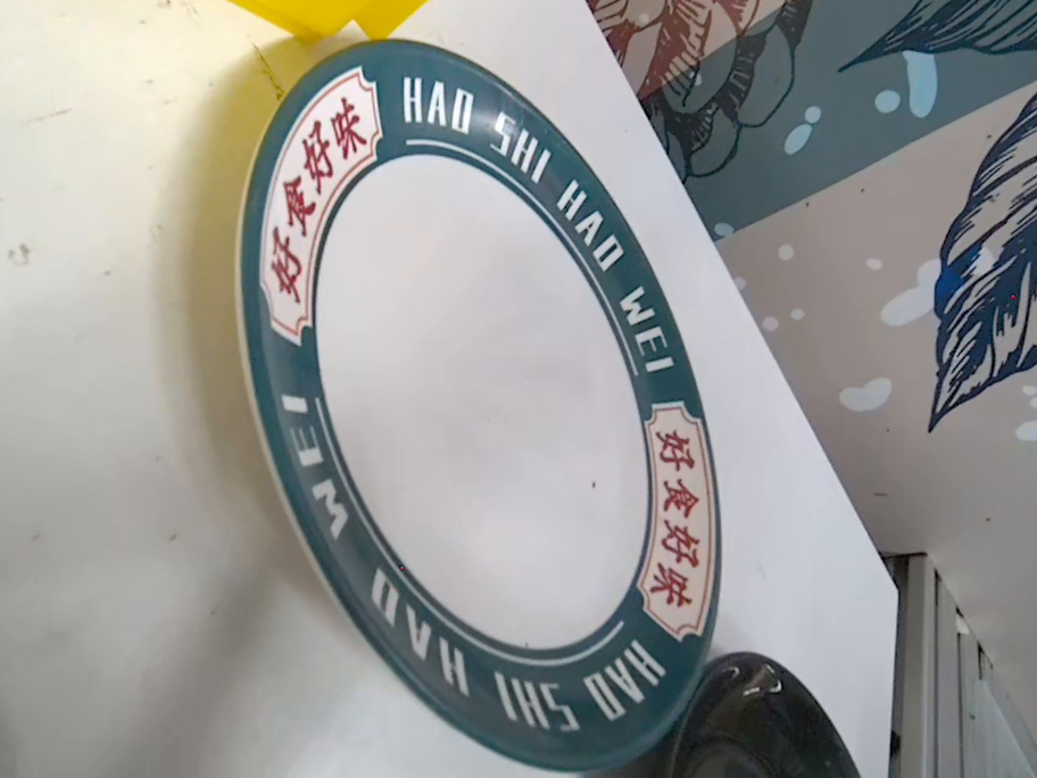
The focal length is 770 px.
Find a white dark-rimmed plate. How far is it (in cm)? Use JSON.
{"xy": [404, 126], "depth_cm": 21.1}
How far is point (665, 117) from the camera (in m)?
0.426
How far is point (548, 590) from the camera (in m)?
0.208
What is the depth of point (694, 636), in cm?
22.3
